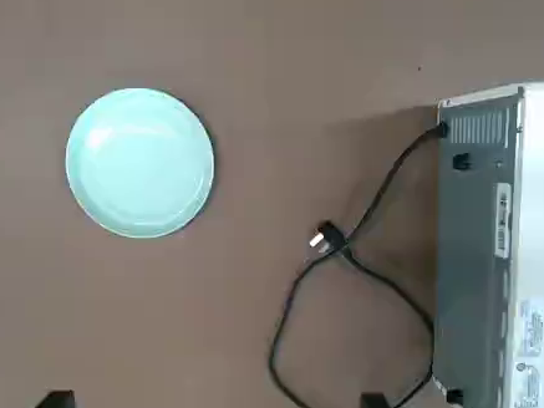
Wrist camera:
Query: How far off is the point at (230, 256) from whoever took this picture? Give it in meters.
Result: 0.636
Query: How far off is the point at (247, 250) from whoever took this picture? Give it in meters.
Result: 0.636
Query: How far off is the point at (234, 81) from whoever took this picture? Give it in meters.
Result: 0.609
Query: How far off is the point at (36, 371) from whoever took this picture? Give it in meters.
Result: 0.642
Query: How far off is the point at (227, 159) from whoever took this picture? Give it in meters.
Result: 0.620
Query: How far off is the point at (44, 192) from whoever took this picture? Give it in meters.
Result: 0.614
